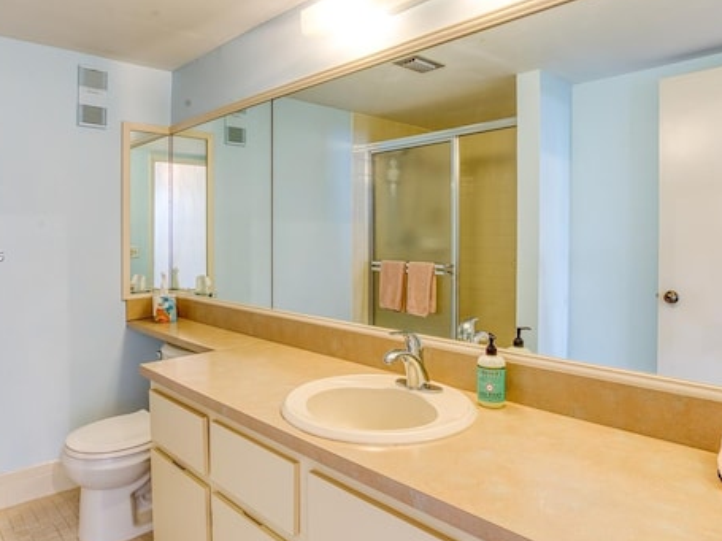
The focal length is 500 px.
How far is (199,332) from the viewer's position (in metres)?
2.39

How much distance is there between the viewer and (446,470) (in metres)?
1.02

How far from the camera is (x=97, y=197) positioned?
254cm

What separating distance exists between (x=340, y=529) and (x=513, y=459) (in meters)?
0.40

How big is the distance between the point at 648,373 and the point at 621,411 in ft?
0.36

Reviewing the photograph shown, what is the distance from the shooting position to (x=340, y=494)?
3.59 ft

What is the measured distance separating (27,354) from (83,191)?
34.6 inches

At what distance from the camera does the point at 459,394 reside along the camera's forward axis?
145 centimetres

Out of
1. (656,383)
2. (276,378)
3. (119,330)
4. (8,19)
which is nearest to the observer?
(656,383)

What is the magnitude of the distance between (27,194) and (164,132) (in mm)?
825

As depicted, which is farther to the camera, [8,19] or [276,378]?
[8,19]

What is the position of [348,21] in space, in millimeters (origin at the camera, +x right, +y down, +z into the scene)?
(-50, -886, 1747)

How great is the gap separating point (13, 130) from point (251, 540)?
85.7 inches

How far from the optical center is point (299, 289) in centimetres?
228

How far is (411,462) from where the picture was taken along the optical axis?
1050 millimetres

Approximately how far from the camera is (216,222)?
272cm

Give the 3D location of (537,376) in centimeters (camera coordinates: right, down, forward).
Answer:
(47, 28, 140)

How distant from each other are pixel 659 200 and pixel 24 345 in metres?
2.67

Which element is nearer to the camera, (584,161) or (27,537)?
(584,161)

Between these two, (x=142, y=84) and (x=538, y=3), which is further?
(x=142, y=84)

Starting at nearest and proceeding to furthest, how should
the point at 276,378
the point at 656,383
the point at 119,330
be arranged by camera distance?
the point at 656,383 < the point at 276,378 < the point at 119,330

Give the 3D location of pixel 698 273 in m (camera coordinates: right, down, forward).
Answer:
(0.79, 0.01, 1.27)

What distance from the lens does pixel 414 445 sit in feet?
3.72
